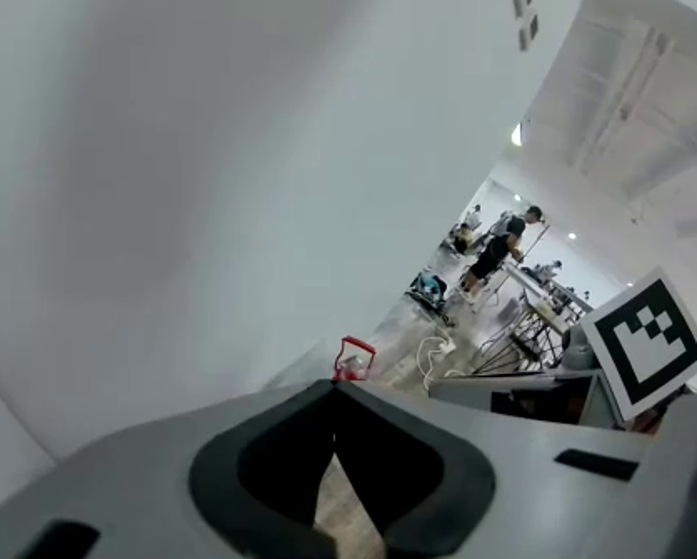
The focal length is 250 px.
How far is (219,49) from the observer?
5.84 inches

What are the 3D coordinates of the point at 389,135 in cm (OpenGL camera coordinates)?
(7.0, 23.4, -37.3)

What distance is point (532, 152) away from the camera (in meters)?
3.960

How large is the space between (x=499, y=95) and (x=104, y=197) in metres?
0.834

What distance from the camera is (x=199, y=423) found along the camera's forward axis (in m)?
0.070

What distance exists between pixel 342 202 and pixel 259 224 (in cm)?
15.3

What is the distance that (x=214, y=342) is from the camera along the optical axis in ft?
1.443

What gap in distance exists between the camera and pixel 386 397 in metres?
0.093

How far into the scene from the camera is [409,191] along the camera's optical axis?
0.541 meters

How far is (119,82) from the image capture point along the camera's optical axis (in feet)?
0.377

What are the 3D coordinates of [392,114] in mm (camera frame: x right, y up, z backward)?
(72, 254, -342)

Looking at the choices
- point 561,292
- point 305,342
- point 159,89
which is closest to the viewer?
point 159,89

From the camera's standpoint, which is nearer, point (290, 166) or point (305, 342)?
point (290, 166)

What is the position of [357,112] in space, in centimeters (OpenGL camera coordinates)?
(1.5, 22.5, -29.9)

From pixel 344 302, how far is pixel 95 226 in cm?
60.9

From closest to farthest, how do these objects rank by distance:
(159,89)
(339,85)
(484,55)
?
(159,89) → (339,85) → (484,55)

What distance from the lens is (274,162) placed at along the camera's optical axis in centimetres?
27.4

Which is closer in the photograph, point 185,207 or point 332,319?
point 185,207

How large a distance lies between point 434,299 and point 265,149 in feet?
8.958

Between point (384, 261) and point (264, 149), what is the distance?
514mm

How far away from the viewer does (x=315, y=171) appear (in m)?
0.327

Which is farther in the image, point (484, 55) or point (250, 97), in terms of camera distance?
point (484, 55)

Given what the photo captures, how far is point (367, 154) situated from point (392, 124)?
6.5cm
